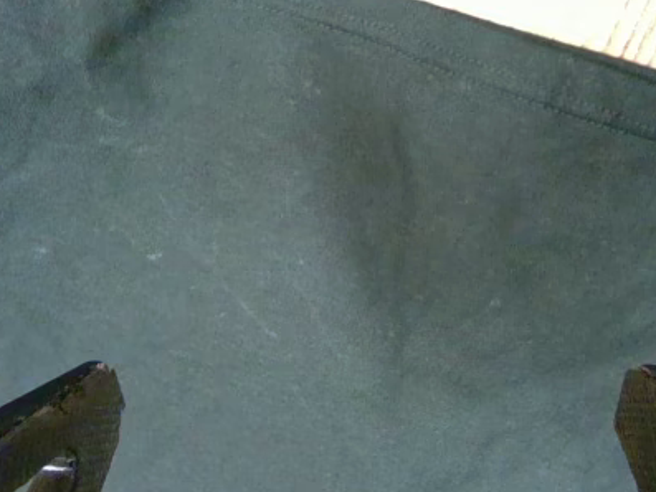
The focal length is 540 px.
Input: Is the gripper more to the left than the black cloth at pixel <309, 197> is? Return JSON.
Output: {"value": false}
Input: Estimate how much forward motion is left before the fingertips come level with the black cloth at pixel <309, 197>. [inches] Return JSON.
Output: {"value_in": 4.6}
